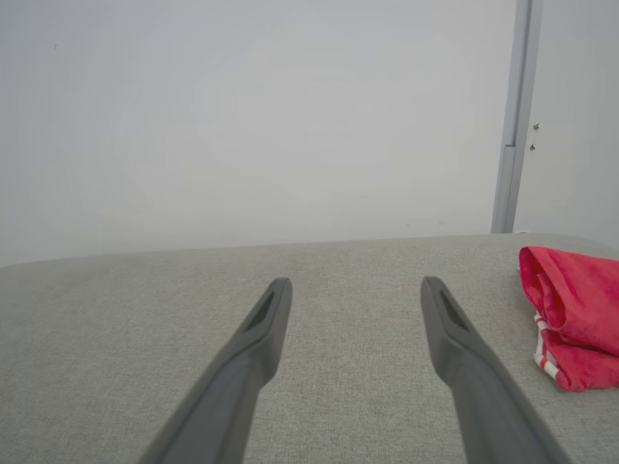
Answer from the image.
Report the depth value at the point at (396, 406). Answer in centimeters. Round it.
~22 cm
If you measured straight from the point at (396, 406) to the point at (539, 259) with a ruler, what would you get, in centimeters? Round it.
~18 cm
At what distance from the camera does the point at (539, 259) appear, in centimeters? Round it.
~26 cm
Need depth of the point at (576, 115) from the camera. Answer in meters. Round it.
~0.51 m
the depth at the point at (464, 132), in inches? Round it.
~22 in
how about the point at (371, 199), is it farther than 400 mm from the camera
yes
